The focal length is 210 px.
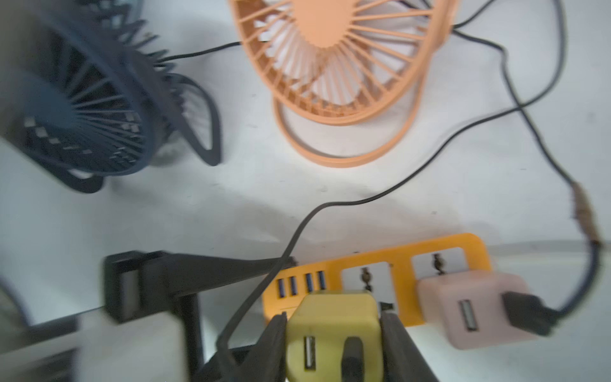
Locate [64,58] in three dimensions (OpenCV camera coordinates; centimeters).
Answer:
(-14.4, -7.5, 12.3)

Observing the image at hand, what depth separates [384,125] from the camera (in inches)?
7.71

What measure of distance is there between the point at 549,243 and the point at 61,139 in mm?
374

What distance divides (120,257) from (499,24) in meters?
0.346

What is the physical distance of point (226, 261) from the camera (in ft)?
0.489

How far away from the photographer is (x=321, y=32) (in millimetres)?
128

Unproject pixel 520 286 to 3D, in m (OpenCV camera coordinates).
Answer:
(0.110, 0.045, 0.114)

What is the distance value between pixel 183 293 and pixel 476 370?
210 mm

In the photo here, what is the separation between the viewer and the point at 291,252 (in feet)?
0.614

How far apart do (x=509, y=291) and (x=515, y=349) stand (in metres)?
0.082

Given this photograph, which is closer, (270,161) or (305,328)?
(305,328)

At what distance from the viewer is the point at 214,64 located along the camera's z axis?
23.3 centimetres

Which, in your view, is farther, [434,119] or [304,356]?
[434,119]

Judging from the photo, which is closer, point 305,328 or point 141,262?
point 305,328

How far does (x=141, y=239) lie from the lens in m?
0.211

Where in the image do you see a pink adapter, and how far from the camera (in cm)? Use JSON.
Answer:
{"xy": [469, 307], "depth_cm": 11.5}

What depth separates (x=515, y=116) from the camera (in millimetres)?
182

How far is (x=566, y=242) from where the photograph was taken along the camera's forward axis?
0.161 meters
